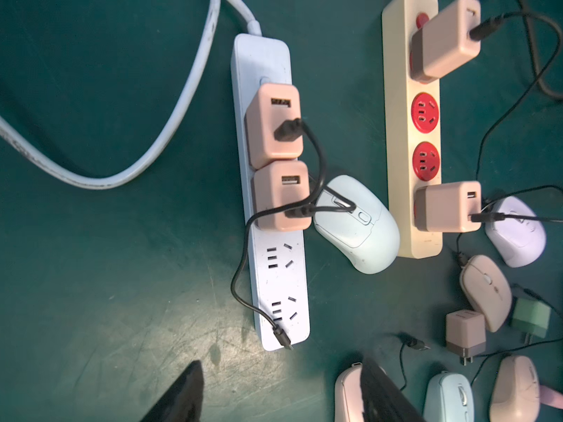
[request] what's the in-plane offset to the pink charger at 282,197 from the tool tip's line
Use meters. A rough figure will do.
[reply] 0.00 m right, 0.04 m up.
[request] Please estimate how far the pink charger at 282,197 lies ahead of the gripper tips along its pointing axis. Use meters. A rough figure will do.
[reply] 0.07 m.
